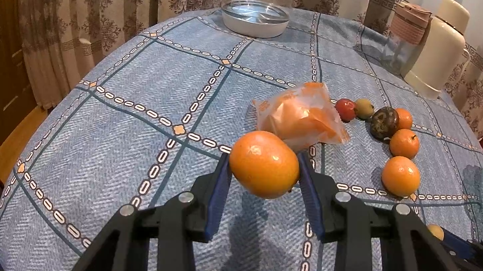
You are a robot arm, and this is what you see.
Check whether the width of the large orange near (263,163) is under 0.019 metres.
no
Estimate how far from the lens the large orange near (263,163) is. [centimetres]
Somewhere near 9.7 centimetres.
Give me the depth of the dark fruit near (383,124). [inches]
Close to 8.6 inches.
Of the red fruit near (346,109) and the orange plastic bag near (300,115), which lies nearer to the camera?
The orange plastic bag is nearer the lens.
